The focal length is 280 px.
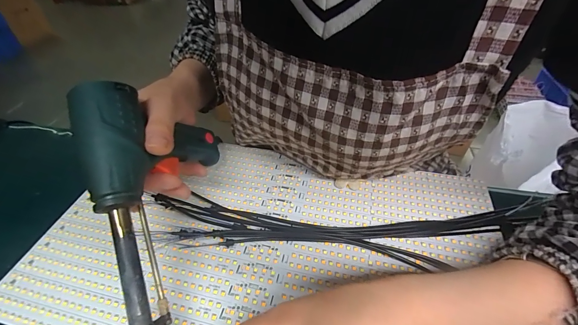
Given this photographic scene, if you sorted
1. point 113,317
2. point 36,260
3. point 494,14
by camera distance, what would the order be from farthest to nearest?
point 36,260 → point 113,317 → point 494,14

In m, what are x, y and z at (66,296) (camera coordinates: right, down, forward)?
(-0.185, 0.112, 0.232)

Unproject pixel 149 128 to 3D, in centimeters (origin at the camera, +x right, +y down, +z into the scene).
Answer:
(-10.3, -2.5, 20.5)

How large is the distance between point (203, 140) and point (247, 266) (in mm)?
134

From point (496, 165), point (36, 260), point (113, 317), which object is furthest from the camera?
point (496, 165)

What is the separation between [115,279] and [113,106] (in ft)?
0.503

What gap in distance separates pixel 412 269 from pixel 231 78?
0.232 meters

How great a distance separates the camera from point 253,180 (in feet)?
1.028

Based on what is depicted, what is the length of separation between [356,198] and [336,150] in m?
0.083

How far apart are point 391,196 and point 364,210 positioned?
0.034m

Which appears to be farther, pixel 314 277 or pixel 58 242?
pixel 58 242

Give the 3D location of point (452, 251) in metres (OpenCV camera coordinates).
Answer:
(0.146, 0.080, 0.249)

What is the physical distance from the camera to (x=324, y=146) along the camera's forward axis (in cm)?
23.8

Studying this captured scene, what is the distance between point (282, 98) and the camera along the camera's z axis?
9.27 inches

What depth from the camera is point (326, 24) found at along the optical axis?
0.625 feet

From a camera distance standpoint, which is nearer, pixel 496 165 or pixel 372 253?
pixel 372 253

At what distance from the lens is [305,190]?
303 millimetres

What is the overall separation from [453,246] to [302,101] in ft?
0.621

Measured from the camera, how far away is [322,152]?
0.814ft

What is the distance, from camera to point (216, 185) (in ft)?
1.017

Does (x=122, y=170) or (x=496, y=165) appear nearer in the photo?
(x=122, y=170)

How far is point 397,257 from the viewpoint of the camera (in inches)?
9.70

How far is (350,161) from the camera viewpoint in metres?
0.240
